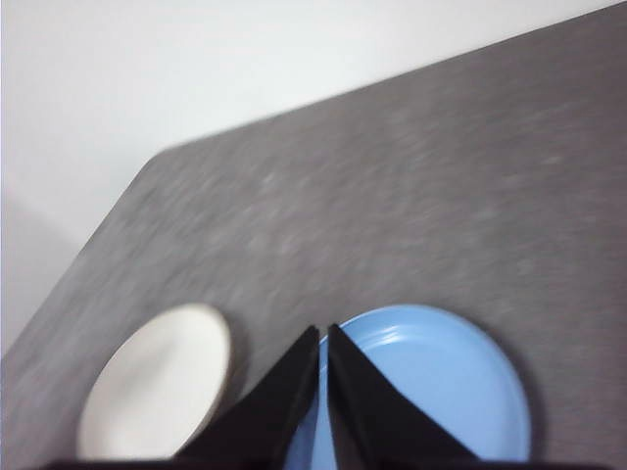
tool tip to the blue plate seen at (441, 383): 26.9 centimeters
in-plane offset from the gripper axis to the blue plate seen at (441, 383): right 9.6 centimeters / down 17.0 centimeters
